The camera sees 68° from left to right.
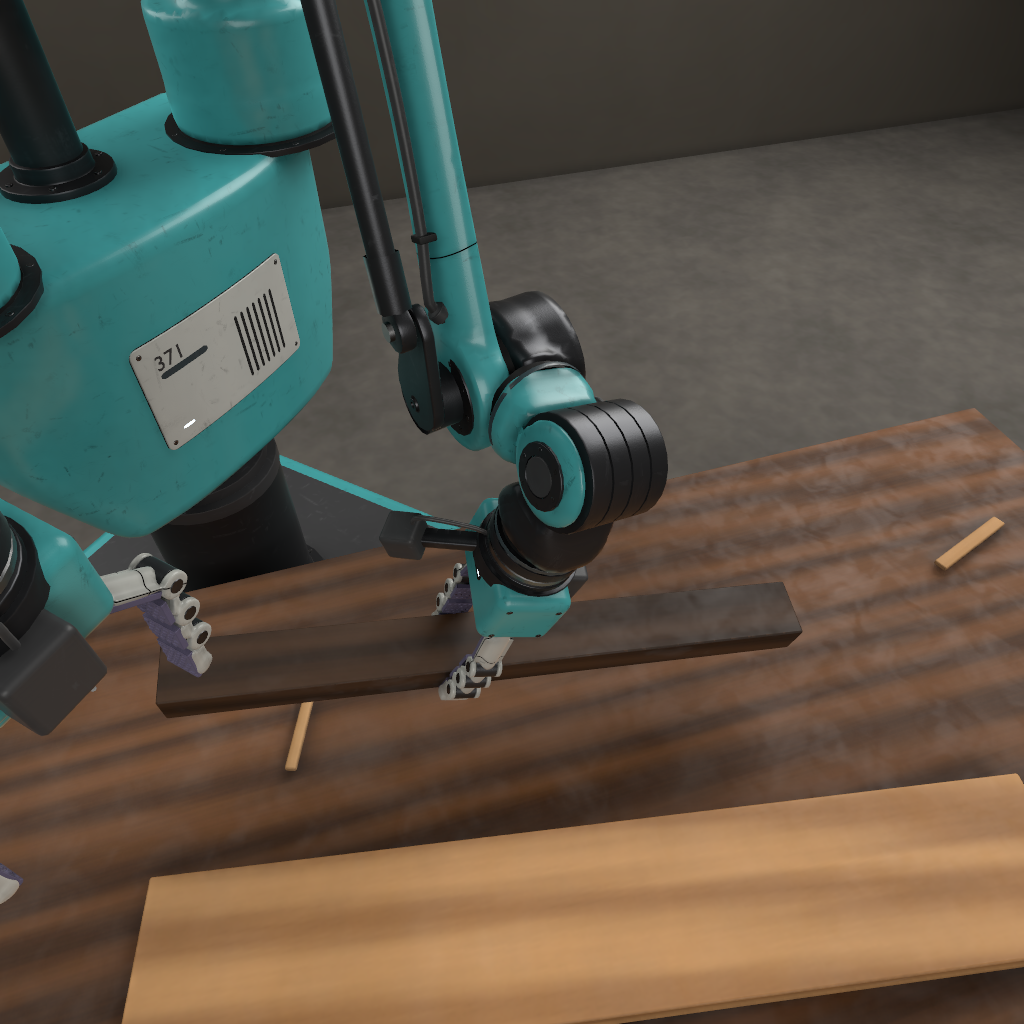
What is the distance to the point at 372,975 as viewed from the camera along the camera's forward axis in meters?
0.536

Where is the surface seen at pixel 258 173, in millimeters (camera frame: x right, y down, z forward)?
(-214, -285, 644)

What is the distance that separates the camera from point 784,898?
568 mm

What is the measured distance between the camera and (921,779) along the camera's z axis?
658 millimetres

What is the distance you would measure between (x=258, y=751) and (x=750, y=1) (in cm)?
248.4

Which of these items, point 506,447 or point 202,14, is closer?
point 506,447

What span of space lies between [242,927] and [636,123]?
2451mm

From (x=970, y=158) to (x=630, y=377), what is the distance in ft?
5.533

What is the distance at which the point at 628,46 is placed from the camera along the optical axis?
222.0 centimetres

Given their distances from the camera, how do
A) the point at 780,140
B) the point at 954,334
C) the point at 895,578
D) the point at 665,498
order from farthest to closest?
the point at 780,140 → the point at 954,334 → the point at 665,498 → the point at 895,578

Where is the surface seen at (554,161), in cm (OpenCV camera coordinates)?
(13.3, -110.0, 239.8)

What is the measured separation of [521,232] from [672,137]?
694mm

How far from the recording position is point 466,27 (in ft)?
6.755

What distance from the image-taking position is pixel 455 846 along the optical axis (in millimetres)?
595

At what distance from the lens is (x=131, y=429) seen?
61.8cm

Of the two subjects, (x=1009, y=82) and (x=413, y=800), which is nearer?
(x=413, y=800)

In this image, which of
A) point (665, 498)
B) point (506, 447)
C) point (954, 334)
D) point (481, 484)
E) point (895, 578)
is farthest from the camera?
point (954, 334)

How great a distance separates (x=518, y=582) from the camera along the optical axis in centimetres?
47.3

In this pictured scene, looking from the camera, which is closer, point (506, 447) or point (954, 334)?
point (506, 447)

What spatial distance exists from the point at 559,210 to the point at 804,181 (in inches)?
31.33

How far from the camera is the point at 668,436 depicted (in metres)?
1.587

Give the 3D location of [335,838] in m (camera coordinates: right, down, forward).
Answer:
(-0.145, 0.268, 0.628)

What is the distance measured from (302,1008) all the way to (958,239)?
2400 mm
